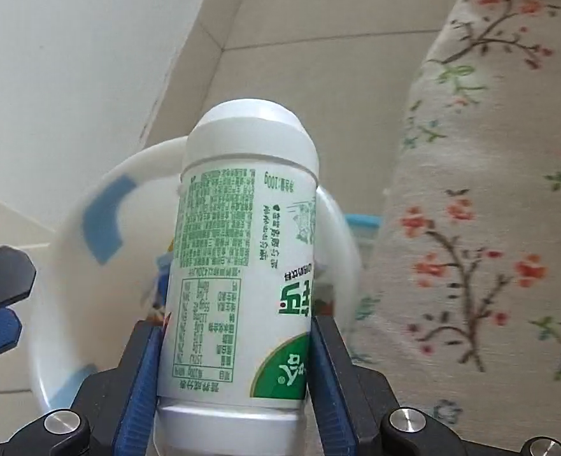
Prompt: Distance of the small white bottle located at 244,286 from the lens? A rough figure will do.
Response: 100 mm or so.

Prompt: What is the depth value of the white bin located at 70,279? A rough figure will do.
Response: The depth is 253 mm.

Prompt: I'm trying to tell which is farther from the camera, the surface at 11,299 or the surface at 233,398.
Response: The surface at 11,299, by depth.

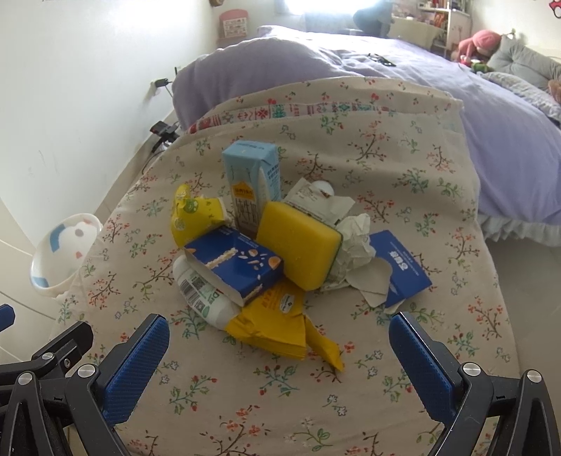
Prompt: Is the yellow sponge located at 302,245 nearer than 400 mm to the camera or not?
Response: yes

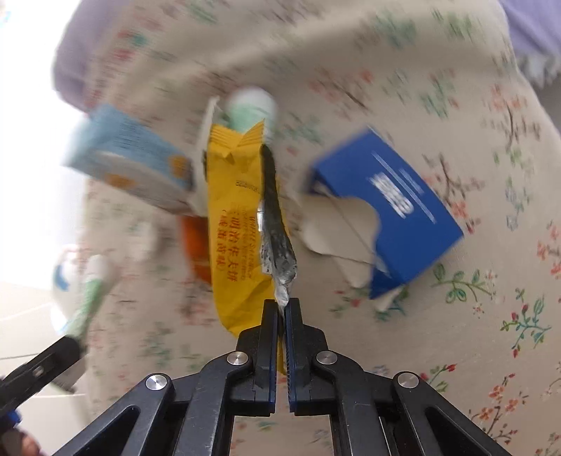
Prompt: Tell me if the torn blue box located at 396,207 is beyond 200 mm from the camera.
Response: no

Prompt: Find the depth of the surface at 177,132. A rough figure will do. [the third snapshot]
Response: Somewhere near 236 mm.

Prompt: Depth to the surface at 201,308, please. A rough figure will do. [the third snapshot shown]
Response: Its depth is about 185 mm.

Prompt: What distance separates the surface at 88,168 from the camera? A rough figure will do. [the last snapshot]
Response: I'd estimate 118 mm.

